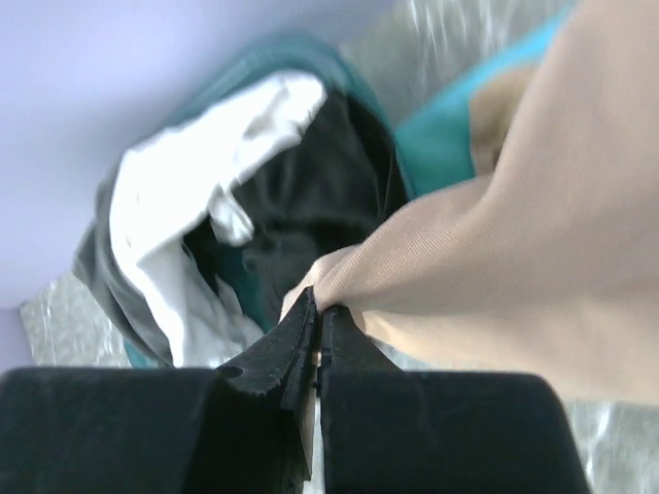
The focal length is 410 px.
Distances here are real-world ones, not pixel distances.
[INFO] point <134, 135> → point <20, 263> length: 38.6 cm
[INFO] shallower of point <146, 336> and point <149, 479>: point <149, 479>
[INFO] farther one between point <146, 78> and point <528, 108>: point <146, 78>
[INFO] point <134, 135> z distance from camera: 37.5 cm
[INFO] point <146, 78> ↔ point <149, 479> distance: 33.8 cm
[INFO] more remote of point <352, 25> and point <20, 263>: point <20, 263>
